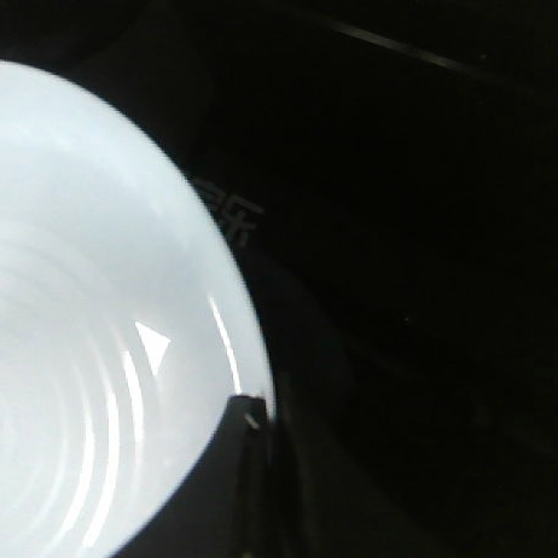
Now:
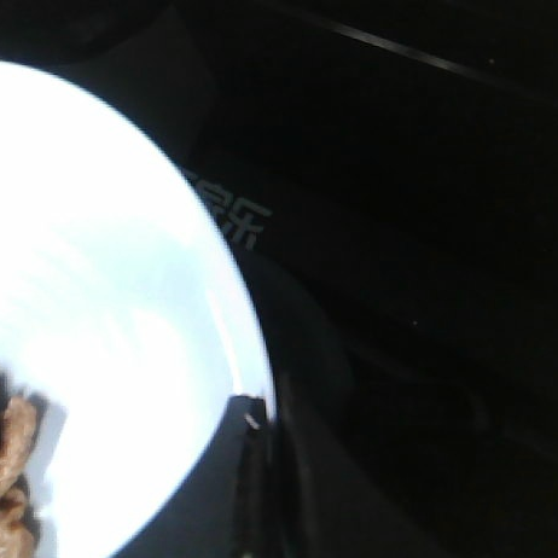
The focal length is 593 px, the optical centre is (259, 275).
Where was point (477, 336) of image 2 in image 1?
[474, 337]
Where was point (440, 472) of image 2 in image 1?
[435, 476]
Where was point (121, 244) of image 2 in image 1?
[110, 239]
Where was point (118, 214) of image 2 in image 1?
[108, 209]
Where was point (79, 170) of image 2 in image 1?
[68, 164]
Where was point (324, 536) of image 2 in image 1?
on the gripper
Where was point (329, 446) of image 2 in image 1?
on the gripper
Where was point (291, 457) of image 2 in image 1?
on the gripper
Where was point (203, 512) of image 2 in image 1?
on the gripper
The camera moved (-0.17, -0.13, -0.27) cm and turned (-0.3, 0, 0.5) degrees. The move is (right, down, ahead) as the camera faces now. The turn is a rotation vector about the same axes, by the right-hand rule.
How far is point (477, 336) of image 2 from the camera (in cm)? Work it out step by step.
Same point in image 1: (474, 337)
Lens distortion: small
Without the rotation = (474, 337) rotated by (0.3, 0, -0.5) degrees = (474, 332)
Parallax in y = 332 - 336 = -4 px, too small to triangulate
Depth by eye ≈ 17.4 cm
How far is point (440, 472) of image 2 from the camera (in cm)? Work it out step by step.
Same point in image 1: (435, 476)
Lens distortion: small
Without the rotation = (435, 476) rotated by (0.3, 0, -0.5) degrees = (436, 471)
Parallax in x = 436 - 440 = -4 px, too small to triangulate
Depth by eye ≈ 16.9 cm
